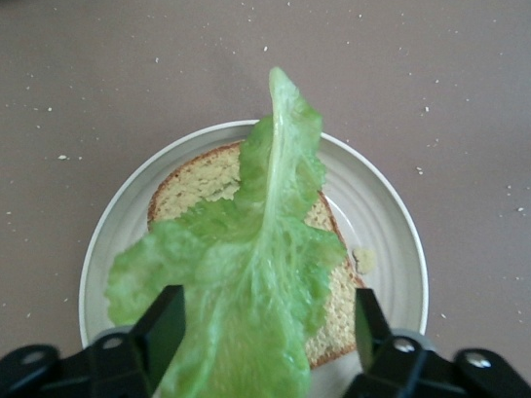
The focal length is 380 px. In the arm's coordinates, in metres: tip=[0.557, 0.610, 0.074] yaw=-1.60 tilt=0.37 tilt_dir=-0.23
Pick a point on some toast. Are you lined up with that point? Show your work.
Toast: at (203, 186)
Spot straight below the gripper: (271, 303)
Gap right in the image ≈ -0.041 m
Gap up in the image ≈ 0.063 m
Image right, in the arm's axes = (cos(yaw), sin(yaw)) = (cos(-1.60), sin(-1.60)) = (-0.029, -1.000)
Image up, in the arm's axes = (-sin(yaw), cos(yaw)) = (1.000, -0.029)
Move = gap right × image right + gap up × image up = -0.041 × (-0.029, -1.000) + 0.063 × (1.000, -0.029) = (0.064, 0.039) m
Goal = tip + move = (0.557, 0.610) + (0.064, 0.039) = (0.621, 0.649) m
Distance to move = √(0.064² + 0.039²) = 0.075 m
Lined up (within 0.02 m)? 0.075 ≥ 0.02, so no
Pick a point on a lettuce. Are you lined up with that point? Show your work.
Lettuce: at (246, 272)
Spot straight below the gripper: (271, 303)
Gap right in the image ≈ -0.010 m
Gap up in the image ≈ 0.014 m
Image right, in the arm's axes = (cos(yaw), sin(yaw)) = (cos(-1.60), sin(-1.60)) = (-0.029, -1.000)
Image up, in the arm's axes = (-sin(yaw), cos(yaw)) = (1.000, -0.029)
Move = gap right × image right + gap up × image up = -0.010 × (-0.029, -1.000) + 0.014 × (1.000, -0.029) = (0.014, 0.010) m
Goal = tip + move = (0.557, 0.610) + (0.014, 0.010) = (0.571, 0.620) m
Distance to move = √(0.014² + 0.010²) = 0.017 m
Lined up (within 0.02 m)? 0.017 < 0.02, so yes
